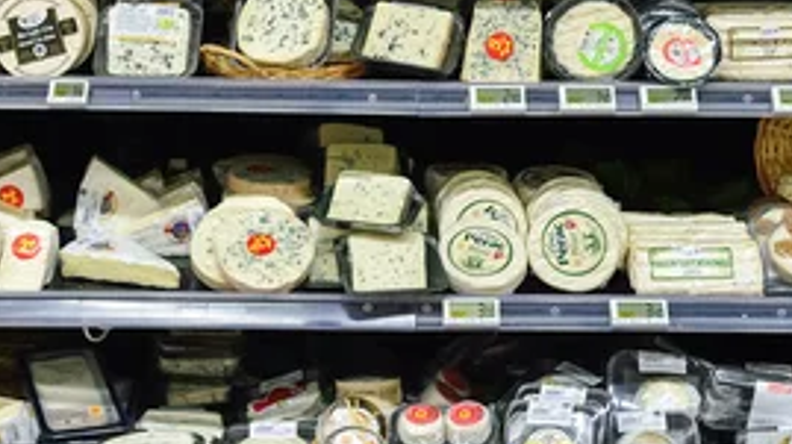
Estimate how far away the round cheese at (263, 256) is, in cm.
331.8
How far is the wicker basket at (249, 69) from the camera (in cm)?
333.0
